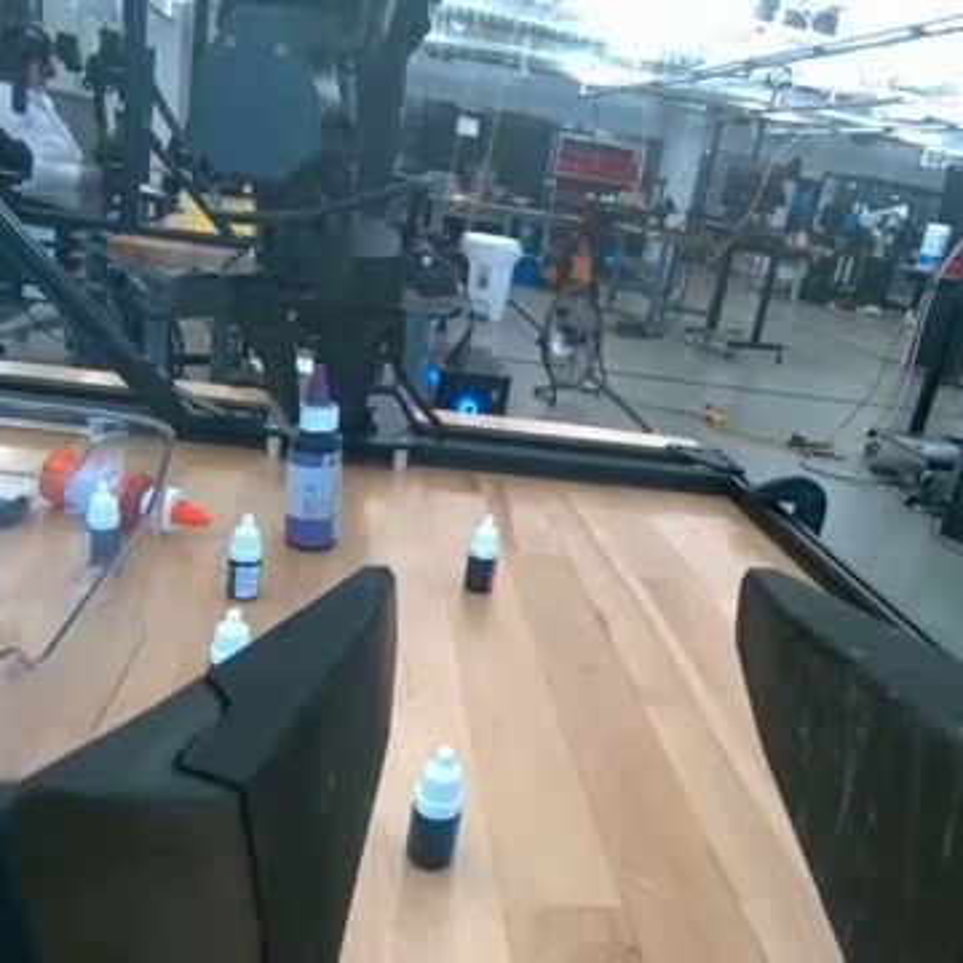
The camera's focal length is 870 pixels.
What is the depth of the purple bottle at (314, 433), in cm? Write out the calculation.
Physical size ≈ 11.7 cm
Edges: (314, 370), (314, 549)
Size in the image = 549 − 370 = 179 px
Distance from the camera = focal length × physical size / size in the image = 870 × 11.7 / 179 = 56.9 cm
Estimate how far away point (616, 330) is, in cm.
487.5
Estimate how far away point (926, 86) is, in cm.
457.4
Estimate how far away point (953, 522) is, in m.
3.681
